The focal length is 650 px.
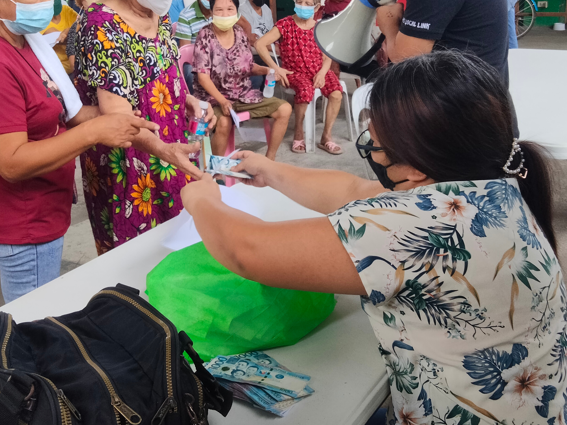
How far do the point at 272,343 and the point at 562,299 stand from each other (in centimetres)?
52

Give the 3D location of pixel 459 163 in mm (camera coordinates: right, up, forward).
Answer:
(287, 81, 1072)

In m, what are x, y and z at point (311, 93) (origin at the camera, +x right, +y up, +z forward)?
(0.21, 0.86, 4.71)

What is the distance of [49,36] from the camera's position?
202cm

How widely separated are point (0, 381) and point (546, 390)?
2.67 ft

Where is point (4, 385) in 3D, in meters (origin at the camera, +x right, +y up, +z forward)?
(-0.38, -0.23, 0.89)

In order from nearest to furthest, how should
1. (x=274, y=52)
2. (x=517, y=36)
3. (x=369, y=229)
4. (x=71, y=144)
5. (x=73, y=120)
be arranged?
(x=369, y=229), (x=71, y=144), (x=73, y=120), (x=274, y=52), (x=517, y=36)

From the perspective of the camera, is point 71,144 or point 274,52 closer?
point 71,144

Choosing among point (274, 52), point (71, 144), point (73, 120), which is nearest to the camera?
point (71, 144)

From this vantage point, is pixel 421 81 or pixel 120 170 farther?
pixel 120 170

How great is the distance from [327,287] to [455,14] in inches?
47.5

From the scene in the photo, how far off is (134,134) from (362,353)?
2.63ft

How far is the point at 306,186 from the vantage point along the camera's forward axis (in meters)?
1.60

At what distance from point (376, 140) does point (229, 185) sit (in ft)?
3.17

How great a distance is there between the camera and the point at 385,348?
1.09 m

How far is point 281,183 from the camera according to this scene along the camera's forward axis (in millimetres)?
1622

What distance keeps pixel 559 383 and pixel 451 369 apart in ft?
0.63

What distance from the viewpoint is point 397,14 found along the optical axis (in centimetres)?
215

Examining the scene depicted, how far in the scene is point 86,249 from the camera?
11.3ft

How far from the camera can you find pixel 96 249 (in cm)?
231

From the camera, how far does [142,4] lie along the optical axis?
1890mm

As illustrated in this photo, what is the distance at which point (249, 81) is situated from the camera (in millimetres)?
4329

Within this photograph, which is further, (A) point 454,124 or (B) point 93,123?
(B) point 93,123
